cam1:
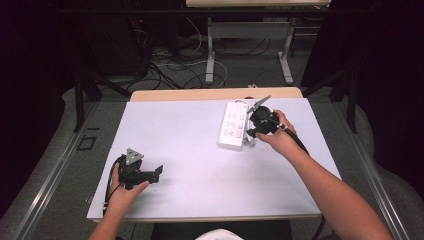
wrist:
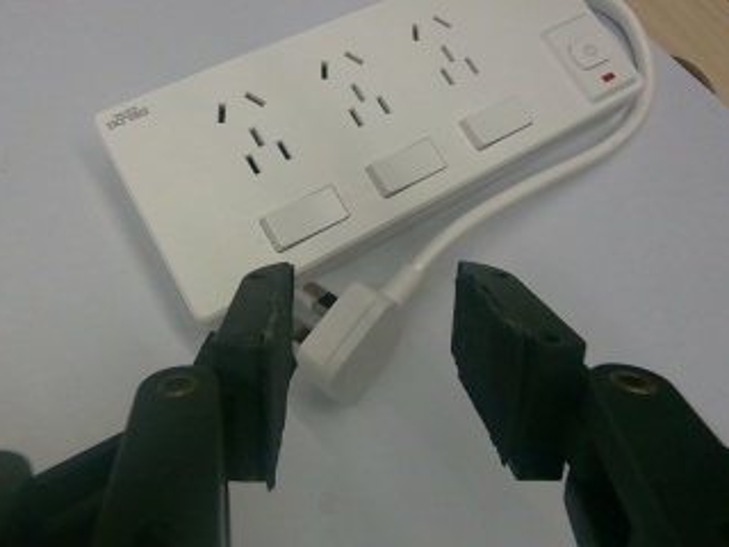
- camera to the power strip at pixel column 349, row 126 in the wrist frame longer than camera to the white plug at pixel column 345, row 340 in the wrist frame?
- yes
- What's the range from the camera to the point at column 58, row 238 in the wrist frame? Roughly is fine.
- Estimated at 175 mm.
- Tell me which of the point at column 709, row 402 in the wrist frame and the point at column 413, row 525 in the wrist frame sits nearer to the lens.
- The nearer one is the point at column 413, row 525 in the wrist frame.
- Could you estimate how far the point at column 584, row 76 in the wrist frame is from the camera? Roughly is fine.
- Close to 212 mm.
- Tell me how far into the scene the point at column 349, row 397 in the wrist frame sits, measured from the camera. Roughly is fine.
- That's 170 mm.
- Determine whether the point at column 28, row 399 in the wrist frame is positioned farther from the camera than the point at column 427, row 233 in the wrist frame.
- no
